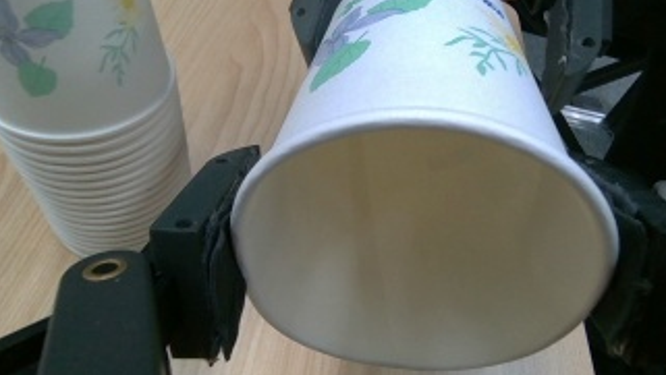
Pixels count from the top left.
dist point (187, 27) to the cup @ (415, 56)? Answer in a sentence. Answer: Between point (187, 27) and the cup @ (415, 56), the distance is 34.6 centimetres.
Between point (206, 156) and point (453, 65), what's closest to the camera? Answer in a sentence. Answer: Comparing point (206, 156) and point (453, 65), the smaller distance from the camera belongs to point (453, 65).
Length of the straight line joining point (239, 274) and point (436, 23)? Answer in a sentence. Answer: Measured point to point, point (239, 274) and point (436, 23) are 5.7 centimetres apart.
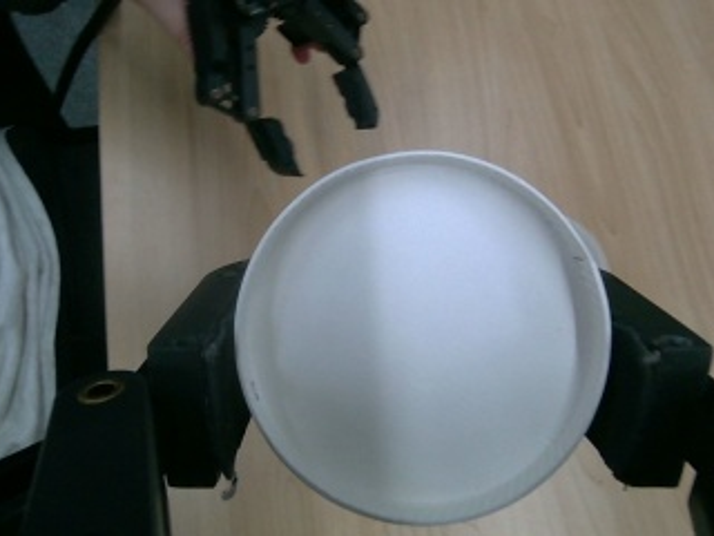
dist point (3, 237) to the cup @ (425, 336)? Answer in a sentence. Answer: Between point (3, 237) and the cup @ (425, 336), the distance is 40.3 centimetres.
Between the cup @ (425, 336) and point (690, 103), what's closest to the camera? Answer in a sentence. Answer: Comparing the cup @ (425, 336) and point (690, 103), the smaller distance from the camera belongs to the cup @ (425, 336).
Length of the straight line joining point (520, 429) and point (699, 204)? Answer in a sentence. Answer: Measured point to point, point (520, 429) and point (699, 204) are 42.2 centimetres apart.
